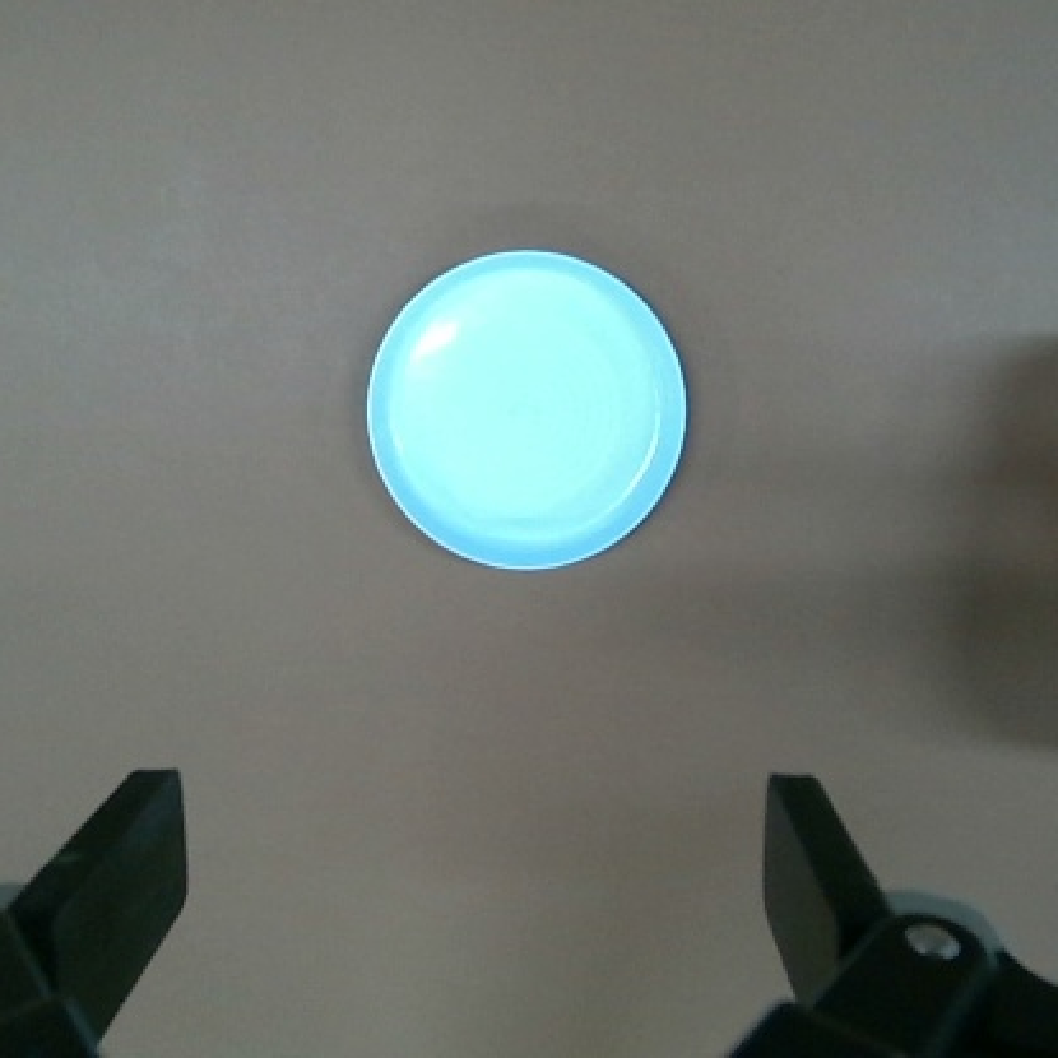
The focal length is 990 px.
How broad is the light blue plate? Spell it out.

One hundred eighty-five millimetres

